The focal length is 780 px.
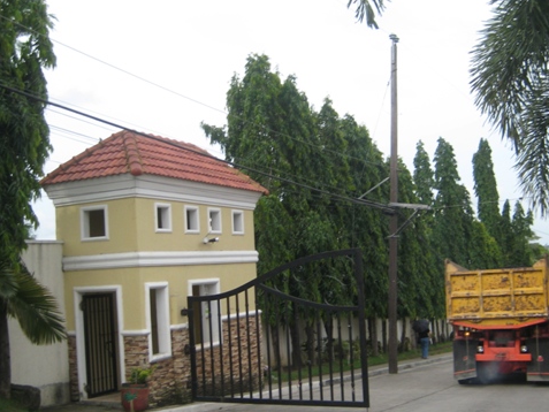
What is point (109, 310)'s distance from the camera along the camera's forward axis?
682 inches

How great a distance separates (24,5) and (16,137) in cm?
285

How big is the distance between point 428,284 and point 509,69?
94.7 feet

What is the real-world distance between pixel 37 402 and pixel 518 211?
144 ft

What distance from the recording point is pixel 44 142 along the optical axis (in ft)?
46.0

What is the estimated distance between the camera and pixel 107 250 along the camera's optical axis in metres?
16.7

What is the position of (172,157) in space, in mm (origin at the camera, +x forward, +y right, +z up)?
(18429, -2426, 1157)

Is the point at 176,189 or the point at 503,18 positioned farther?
the point at 176,189

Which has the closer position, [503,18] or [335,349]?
[503,18]

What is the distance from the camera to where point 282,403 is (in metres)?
12.3

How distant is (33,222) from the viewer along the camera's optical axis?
1355 centimetres

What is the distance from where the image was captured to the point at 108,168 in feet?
54.9

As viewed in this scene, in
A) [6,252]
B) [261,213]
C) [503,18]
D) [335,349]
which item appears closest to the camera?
[503,18]

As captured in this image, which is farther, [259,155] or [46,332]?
[259,155]

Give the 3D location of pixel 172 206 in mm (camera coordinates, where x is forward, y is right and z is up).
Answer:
(17442, -2300, -14)

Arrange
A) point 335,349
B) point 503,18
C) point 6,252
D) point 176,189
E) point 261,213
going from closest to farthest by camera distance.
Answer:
point 503,18 → point 6,252 → point 176,189 → point 261,213 → point 335,349

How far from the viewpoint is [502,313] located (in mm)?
19654

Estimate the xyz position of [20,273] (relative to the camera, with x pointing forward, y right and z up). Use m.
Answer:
(13.33, -4.38, -1.16)

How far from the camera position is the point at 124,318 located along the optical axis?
16.4 m

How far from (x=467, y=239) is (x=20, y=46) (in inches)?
1505

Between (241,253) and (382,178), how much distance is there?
13614 millimetres

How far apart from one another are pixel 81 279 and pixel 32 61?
16.8ft

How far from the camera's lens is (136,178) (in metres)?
16.4
